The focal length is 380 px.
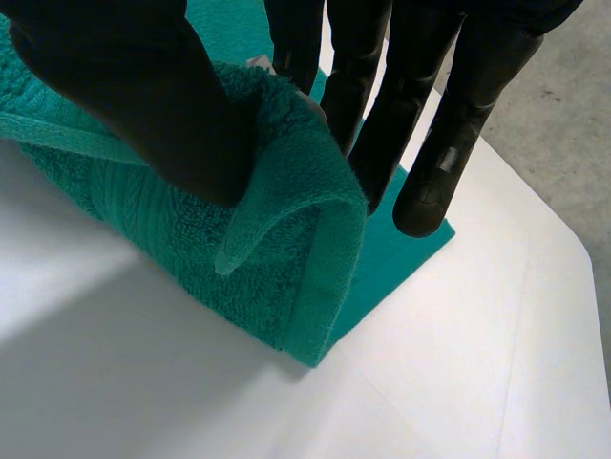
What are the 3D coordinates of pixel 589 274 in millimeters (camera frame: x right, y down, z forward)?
(416, 70, 539)

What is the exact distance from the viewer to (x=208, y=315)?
0.618ft

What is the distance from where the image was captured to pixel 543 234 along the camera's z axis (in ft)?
1.731

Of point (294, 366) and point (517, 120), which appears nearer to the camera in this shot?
point (294, 366)

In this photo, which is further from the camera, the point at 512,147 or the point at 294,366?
the point at 512,147

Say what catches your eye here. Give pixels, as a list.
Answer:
- towel (277, 249)

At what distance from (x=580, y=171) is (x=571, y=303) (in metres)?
0.248

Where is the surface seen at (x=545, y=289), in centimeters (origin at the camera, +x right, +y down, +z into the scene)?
(27.7, 7.1, 42.4)

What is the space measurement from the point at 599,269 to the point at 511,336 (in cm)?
42.4

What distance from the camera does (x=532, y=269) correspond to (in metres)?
0.435

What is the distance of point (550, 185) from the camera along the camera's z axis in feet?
1.989

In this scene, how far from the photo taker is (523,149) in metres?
0.606

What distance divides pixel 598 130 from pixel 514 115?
4.48 inches

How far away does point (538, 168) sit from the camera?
0.606m

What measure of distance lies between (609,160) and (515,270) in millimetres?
305

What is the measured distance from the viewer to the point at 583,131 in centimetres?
55.5

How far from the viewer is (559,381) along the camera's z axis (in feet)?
1.092
